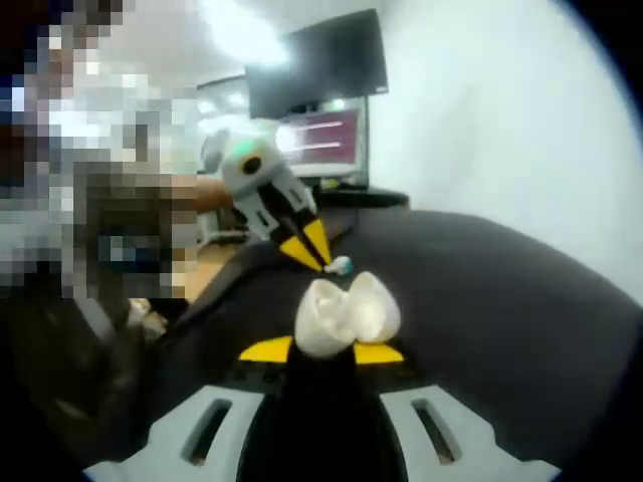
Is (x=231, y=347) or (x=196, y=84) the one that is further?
(x=196, y=84)

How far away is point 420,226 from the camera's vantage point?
1.461ft

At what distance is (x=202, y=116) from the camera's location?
2173 mm

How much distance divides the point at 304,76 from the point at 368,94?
0.28 meters

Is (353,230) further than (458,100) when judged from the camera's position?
No

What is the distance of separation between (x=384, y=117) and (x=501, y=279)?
172.9 centimetres

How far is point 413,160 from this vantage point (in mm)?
1146

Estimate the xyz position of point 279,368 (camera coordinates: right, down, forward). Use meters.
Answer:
(-0.018, 0.053, 0.077)

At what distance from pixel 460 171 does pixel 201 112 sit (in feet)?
9.91

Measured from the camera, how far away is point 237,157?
193mm

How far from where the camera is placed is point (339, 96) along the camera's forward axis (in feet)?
1.97

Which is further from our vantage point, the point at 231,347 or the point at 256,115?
the point at 256,115

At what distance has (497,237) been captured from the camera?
1.194 feet

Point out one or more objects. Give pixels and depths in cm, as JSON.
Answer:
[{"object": "open white charging case", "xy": [347, 313], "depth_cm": 10.5}, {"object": "dark monitor", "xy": [319, 62], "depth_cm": 56.8}]

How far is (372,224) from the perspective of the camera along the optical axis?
455 millimetres

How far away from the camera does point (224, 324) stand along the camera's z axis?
0.14m

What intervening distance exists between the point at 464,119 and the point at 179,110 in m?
3.21

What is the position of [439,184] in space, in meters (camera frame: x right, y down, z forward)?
(0.576, -0.284, 0.900)
